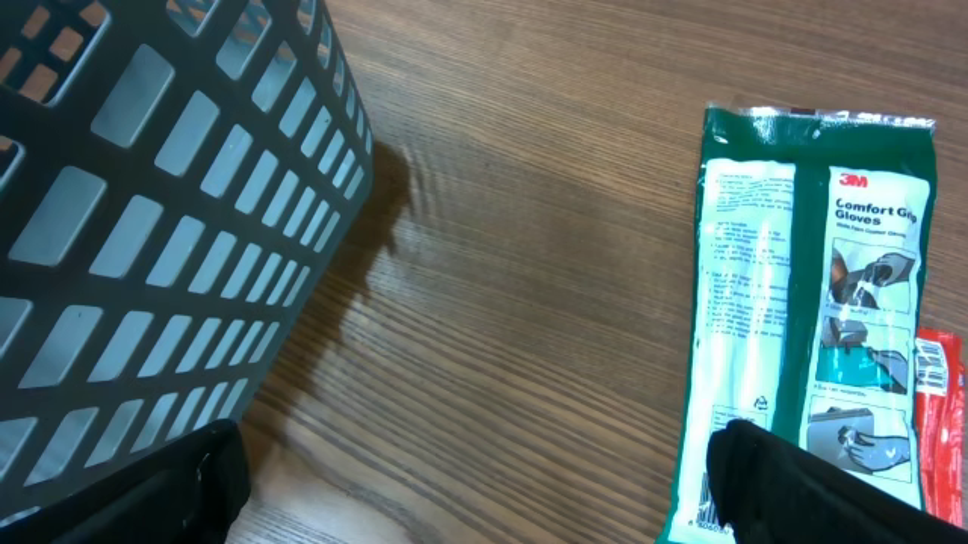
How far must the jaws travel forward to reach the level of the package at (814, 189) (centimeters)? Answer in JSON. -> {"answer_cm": 22.3}
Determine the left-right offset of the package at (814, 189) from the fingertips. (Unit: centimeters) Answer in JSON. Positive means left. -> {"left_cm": -20.4}
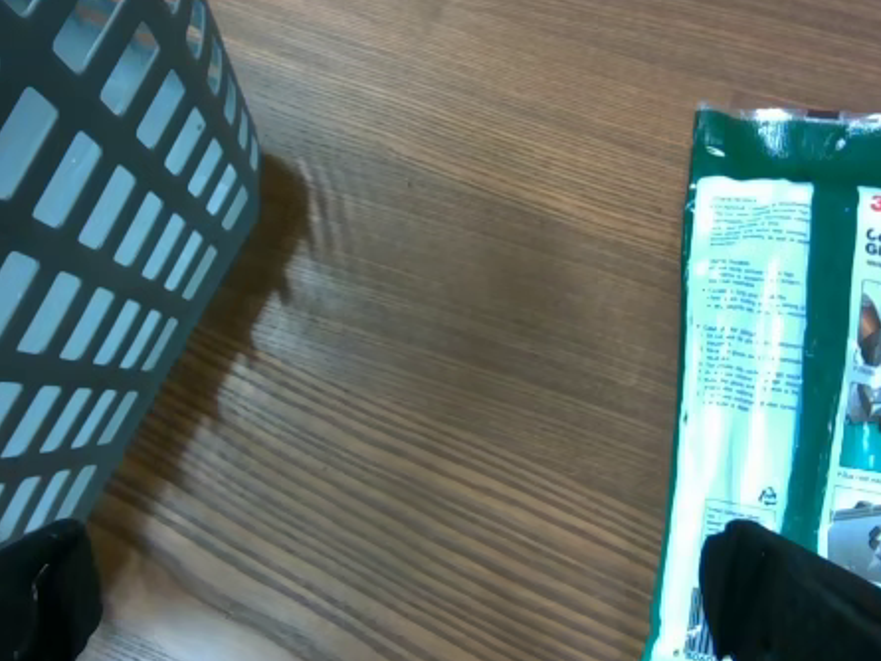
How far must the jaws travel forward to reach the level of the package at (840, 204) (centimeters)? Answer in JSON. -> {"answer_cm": 22.7}
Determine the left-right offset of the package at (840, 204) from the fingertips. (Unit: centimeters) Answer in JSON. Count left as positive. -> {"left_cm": -20.5}
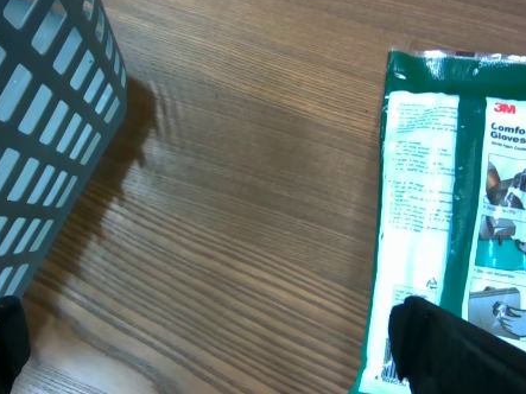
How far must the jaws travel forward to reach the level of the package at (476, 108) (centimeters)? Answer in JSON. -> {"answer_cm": 22.6}
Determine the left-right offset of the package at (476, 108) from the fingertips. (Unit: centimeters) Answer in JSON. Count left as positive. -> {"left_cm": -20.7}
